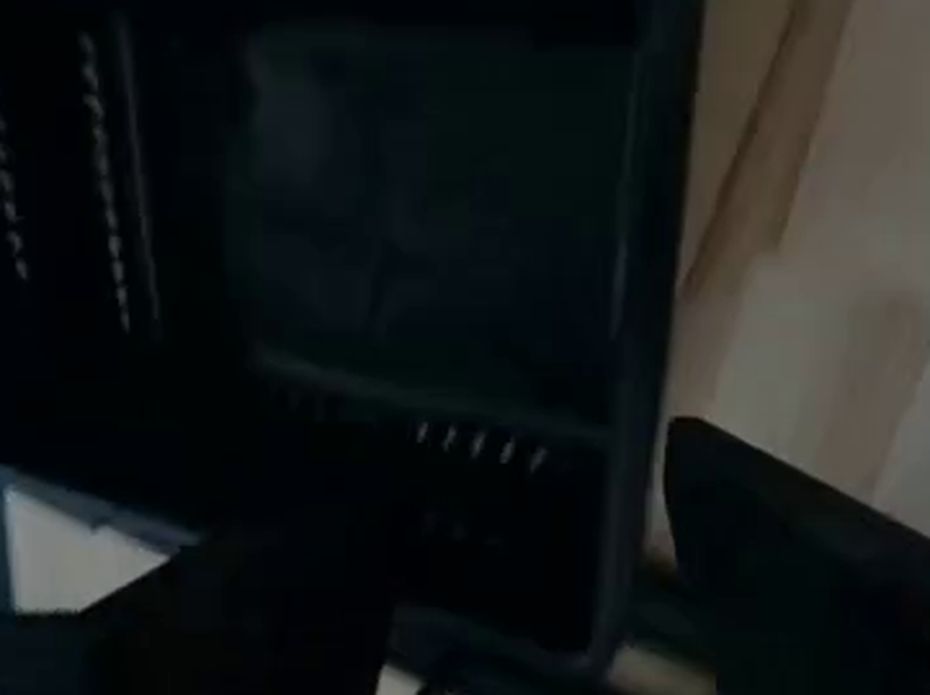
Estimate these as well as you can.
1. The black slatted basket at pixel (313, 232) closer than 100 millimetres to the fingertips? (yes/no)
no
